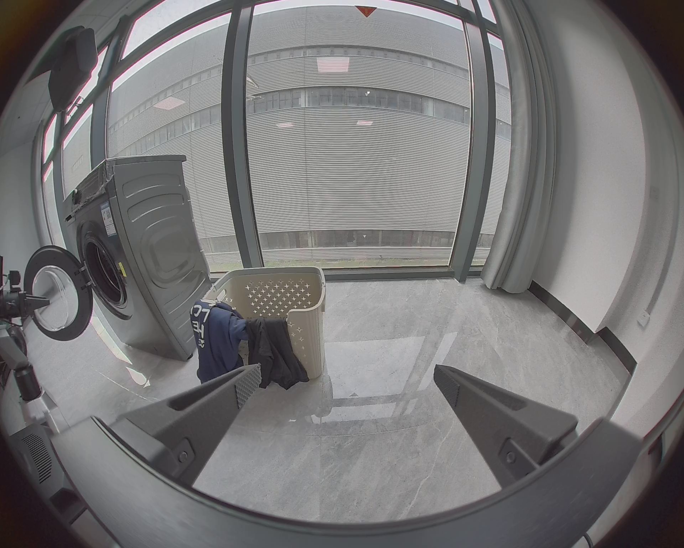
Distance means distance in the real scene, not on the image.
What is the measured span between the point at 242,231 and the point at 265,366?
0.832 m

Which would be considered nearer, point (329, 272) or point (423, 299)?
point (423, 299)

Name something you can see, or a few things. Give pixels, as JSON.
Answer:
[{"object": "grey curtain", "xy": [516, 178]}]

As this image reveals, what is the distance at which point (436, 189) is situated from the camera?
1101 millimetres

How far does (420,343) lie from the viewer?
0.784 meters

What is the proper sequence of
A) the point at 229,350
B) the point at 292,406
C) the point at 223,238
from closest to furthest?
1. the point at 229,350
2. the point at 292,406
3. the point at 223,238

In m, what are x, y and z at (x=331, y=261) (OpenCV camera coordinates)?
(-0.078, -0.085, 1.324)

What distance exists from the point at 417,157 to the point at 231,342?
51.99 inches

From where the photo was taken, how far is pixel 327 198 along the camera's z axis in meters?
1.112

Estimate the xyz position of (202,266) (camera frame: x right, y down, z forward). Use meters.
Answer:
(-0.700, -0.036, 0.796)

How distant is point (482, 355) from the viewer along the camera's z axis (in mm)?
679

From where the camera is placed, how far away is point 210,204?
104.6 cm

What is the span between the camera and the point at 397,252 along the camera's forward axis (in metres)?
1.318

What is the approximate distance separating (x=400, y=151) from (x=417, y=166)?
0.476 ft

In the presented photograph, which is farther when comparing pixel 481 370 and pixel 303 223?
pixel 303 223

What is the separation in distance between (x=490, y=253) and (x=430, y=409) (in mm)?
1124

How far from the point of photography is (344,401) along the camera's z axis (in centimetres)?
55.9

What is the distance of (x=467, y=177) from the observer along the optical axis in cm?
103.5
